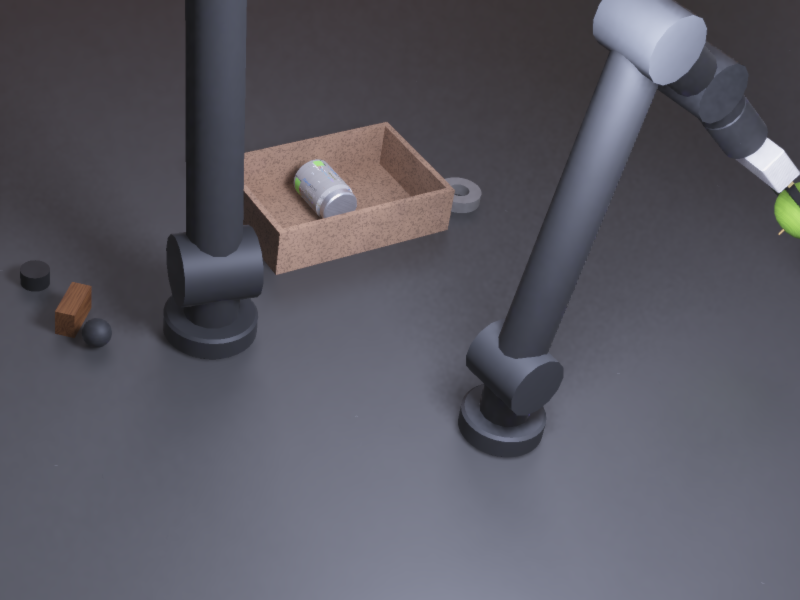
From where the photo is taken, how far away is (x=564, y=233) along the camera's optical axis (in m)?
1.84

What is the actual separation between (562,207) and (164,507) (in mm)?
597

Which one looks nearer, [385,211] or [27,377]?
[27,377]

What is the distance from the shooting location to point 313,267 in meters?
2.26

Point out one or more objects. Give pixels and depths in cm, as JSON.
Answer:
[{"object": "jar", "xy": [324, 189], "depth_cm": 231.3}, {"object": "ball", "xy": [96, 332], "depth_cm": 203.7}]

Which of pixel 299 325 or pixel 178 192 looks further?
pixel 178 192

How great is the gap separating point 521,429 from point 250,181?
0.64 metres

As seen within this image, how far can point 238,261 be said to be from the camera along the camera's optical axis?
6.607 ft

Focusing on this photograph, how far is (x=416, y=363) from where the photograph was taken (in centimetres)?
212.4

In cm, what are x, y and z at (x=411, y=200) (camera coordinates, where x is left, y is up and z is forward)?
(-1.7, 14.8, 229.6)

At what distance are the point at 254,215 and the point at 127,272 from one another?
202 millimetres

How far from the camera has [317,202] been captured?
2316 millimetres

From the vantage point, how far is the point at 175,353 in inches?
81.69

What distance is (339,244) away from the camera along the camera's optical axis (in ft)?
7.44

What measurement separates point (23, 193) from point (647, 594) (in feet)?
3.61

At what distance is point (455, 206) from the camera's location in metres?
2.41

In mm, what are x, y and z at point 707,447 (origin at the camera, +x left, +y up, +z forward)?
(-412, -198, 2069)

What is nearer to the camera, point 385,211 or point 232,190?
point 232,190
